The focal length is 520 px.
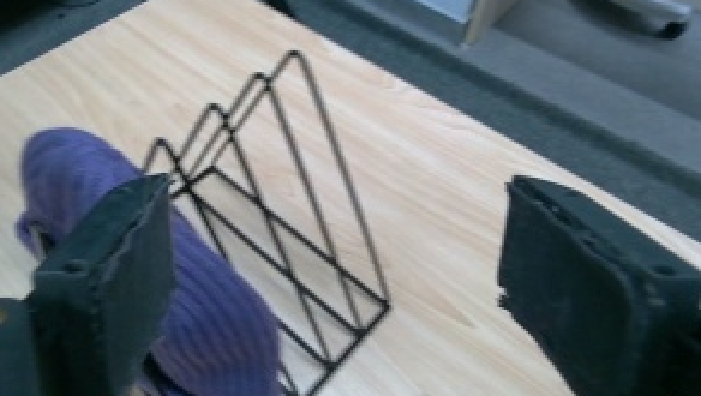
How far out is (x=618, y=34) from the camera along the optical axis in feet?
5.45

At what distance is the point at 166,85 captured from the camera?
0.50m

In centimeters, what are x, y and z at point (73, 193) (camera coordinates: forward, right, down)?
(21.0, -11.8, -0.2)

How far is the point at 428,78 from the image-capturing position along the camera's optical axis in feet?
4.85

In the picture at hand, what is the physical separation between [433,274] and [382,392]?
99mm

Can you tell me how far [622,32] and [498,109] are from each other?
0.57 m

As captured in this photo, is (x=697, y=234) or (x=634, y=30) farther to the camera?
(x=634, y=30)

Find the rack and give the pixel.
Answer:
(301, 186)

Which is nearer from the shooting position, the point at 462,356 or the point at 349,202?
the point at 462,356

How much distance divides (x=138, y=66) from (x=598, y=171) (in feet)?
3.79

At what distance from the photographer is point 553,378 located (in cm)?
37.0

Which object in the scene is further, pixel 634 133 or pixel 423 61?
pixel 423 61

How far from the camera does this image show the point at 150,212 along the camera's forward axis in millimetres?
82

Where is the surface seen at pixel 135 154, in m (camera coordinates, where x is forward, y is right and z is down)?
(0.442, -0.190, -0.038)

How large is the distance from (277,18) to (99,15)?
1.20 meters

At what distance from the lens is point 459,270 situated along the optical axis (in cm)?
41.1

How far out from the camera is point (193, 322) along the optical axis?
8.54 inches

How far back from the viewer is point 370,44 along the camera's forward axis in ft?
5.07
